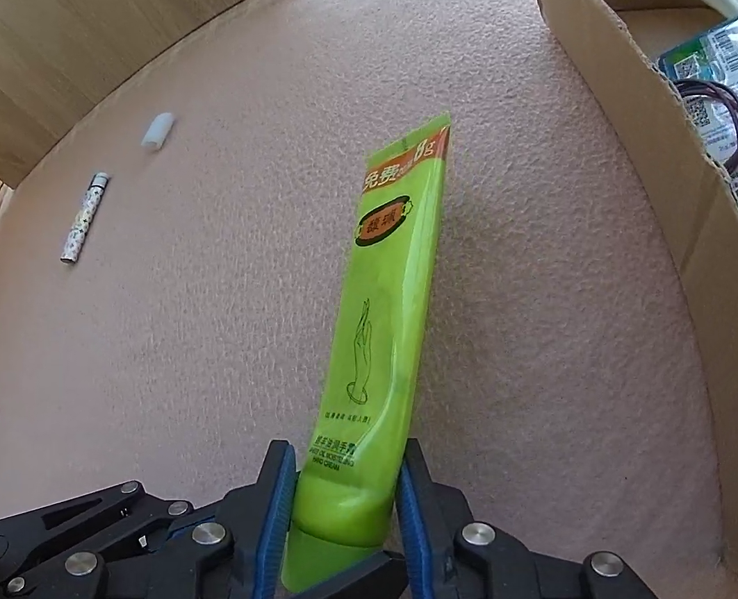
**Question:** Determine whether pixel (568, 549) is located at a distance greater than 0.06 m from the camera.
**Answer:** yep

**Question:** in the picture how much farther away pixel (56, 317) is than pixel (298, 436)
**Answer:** ~0.124 m

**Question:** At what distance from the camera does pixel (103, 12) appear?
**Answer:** ~0.315 m

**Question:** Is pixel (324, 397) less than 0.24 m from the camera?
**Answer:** yep

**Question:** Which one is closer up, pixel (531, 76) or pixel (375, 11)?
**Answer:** pixel (531, 76)

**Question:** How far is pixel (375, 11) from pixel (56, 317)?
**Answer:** ~0.334 m

